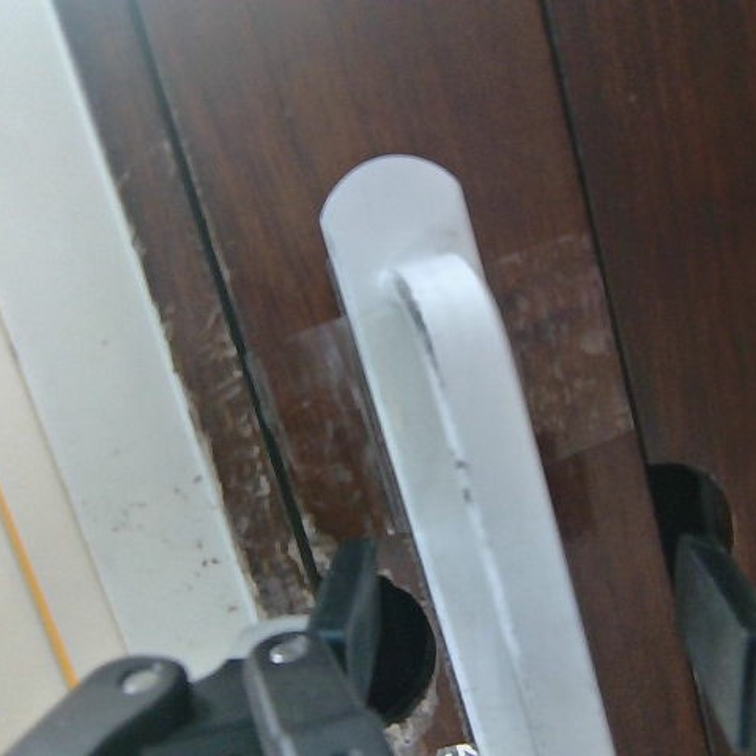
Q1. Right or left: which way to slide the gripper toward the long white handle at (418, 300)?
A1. left

